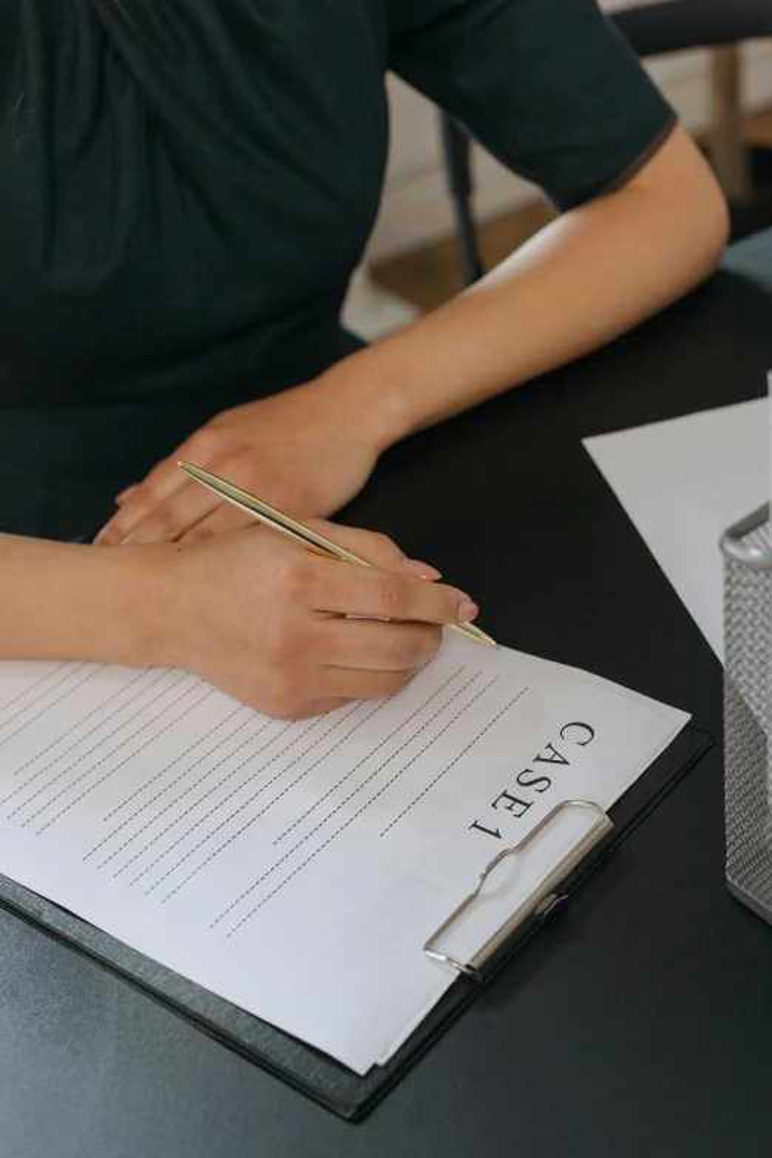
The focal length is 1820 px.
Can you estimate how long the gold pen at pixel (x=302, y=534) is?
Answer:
About 0.139 m.
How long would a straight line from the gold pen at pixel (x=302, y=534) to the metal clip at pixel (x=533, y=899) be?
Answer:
About 0.173 m.
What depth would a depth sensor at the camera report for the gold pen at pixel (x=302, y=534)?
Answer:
About 0.691 m.
